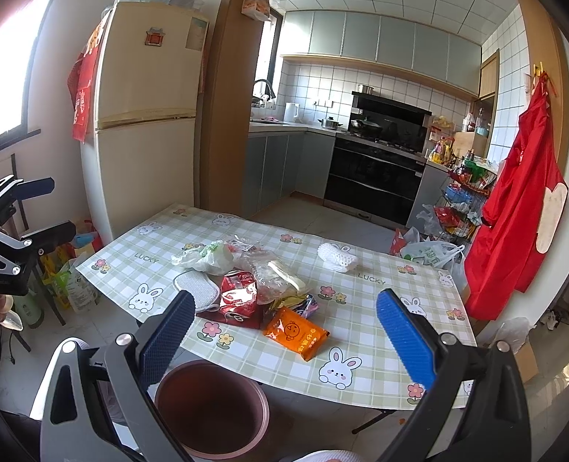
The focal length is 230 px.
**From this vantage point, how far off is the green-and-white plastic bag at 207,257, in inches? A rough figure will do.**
Approximately 20 inches.

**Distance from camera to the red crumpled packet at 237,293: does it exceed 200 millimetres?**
Yes.

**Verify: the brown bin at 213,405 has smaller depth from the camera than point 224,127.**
Yes.

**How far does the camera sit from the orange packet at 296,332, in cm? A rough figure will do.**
44 centimetres from the camera.

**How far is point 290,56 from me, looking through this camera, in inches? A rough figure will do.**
82 inches, roughly.

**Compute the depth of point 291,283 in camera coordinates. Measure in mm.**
483 millimetres or so.

